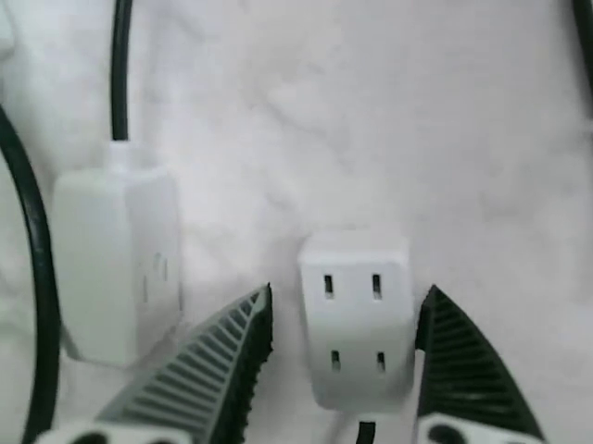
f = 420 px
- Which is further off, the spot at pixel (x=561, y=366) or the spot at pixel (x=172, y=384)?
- The spot at pixel (x=561, y=366).
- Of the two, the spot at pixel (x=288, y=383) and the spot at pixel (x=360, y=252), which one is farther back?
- The spot at pixel (x=288, y=383).
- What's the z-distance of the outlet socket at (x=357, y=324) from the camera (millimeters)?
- 114mm.
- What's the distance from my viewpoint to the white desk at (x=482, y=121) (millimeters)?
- 107mm.
